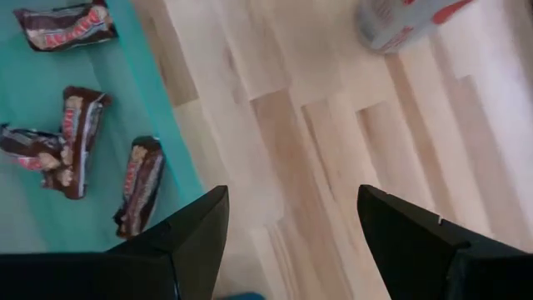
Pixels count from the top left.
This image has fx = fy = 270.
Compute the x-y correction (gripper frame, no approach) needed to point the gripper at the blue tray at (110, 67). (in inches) It's 6.6 inches left and 1.6 inches up in the gripper's frame.
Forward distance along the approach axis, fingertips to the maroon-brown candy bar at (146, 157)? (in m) 0.122 meters ahead.
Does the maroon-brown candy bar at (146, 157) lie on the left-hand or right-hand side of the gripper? Easy: left.
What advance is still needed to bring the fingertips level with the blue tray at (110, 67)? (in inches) 6.9 inches ahead.
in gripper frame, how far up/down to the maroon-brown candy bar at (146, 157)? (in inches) Go 1.3 inches down.
